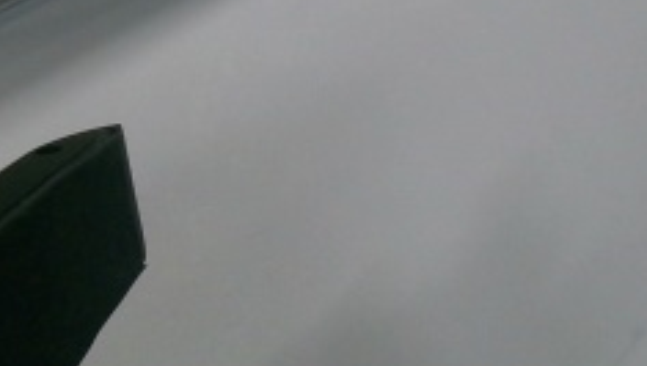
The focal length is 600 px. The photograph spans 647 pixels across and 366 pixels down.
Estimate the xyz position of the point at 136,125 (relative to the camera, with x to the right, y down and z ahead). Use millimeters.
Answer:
(-56, -18, 187)

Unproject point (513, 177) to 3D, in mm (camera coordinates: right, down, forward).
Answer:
(55, -2, 169)

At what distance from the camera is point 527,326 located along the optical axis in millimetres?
145

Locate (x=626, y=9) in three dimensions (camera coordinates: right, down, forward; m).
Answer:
(0.109, -0.062, 0.203)

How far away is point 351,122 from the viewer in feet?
0.599

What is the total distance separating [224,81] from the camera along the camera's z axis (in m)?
0.195

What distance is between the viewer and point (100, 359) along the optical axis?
14.9 centimetres

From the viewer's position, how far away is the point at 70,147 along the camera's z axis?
3.43 inches

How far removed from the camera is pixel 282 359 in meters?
0.145

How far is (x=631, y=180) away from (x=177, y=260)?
0.424 feet

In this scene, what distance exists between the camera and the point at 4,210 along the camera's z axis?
0.072 meters

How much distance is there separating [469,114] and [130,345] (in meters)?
0.114

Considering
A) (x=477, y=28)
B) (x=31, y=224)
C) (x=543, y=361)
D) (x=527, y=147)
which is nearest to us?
(x=31, y=224)

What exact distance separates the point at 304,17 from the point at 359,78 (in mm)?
34

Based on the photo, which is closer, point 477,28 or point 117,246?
point 117,246

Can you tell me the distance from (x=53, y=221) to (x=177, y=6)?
154 mm

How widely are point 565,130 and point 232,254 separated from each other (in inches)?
4.13

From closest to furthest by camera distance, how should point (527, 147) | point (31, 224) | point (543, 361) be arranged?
point (31, 224) → point (543, 361) → point (527, 147)

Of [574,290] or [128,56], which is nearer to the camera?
[574,290]

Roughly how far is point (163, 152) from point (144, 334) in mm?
55

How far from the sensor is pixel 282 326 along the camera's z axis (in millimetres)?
150

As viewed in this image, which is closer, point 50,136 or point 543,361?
point 543,361

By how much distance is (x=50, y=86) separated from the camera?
0.646 feet
